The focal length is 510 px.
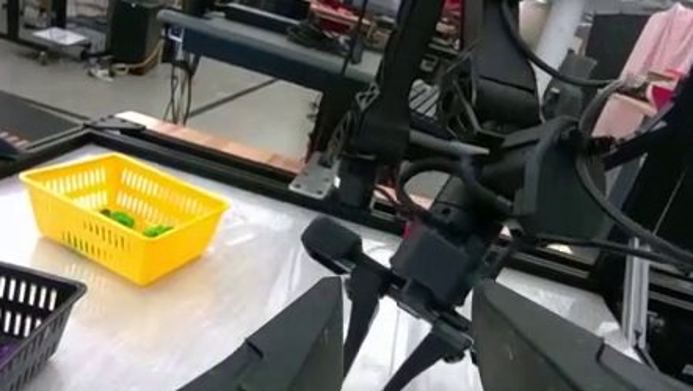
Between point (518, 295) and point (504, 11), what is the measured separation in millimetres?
381

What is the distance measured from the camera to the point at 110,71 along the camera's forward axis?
162.98 inches

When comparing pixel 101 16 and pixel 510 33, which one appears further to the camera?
pixel 101 16

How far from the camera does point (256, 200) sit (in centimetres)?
66.4

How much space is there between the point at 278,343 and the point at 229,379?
12mm

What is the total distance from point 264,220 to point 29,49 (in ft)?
14.488

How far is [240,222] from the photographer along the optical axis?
23.55 inches

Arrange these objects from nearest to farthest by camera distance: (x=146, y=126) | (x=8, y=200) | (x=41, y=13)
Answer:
(x=8, y=200)
(x=146, y=126)
(x=41, y=13)

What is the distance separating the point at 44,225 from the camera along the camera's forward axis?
46.3 cm

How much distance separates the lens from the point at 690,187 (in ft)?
7.784

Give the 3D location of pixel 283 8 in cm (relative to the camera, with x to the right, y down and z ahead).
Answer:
(-16.0, -47.1, 130.5)

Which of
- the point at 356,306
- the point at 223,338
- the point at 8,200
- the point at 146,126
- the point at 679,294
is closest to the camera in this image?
the point at 356,306

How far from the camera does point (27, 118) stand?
2.916 meters

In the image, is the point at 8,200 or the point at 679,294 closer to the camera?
the point at 8,200

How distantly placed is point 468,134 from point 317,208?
34.6 cm

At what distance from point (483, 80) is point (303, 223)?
0.318m

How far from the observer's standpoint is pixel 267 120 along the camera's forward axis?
387.9cm

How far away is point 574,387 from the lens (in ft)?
0.206

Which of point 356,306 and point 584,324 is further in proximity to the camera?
point 584,324

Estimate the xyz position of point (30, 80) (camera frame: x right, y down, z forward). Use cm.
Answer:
(-212.9, -77.0, 350.0)

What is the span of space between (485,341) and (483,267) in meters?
0.263

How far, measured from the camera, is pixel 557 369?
0.067 meters

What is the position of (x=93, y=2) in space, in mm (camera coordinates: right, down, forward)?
(-2367, -1802, 4863)
